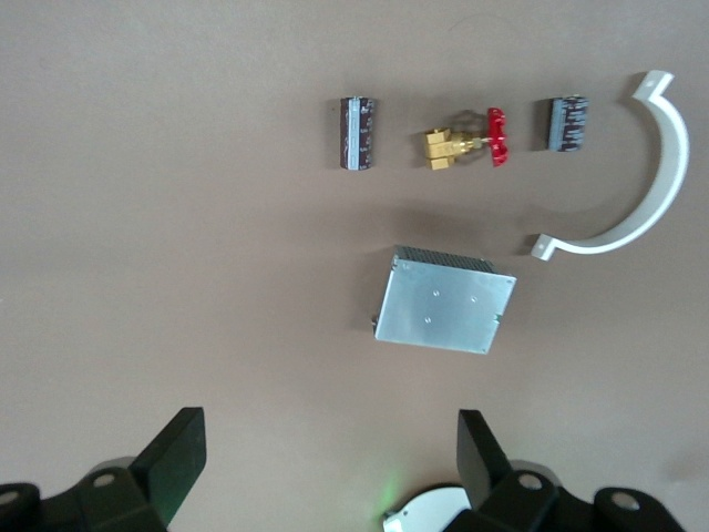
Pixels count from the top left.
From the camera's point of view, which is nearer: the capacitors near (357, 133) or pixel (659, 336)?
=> Pretty sure it's the capacitors near (357, 133).
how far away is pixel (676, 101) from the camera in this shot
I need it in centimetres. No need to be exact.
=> Roughly 41 centimetres from the viewpoint.
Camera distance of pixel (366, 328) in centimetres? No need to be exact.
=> Approximately 50 centimetres.
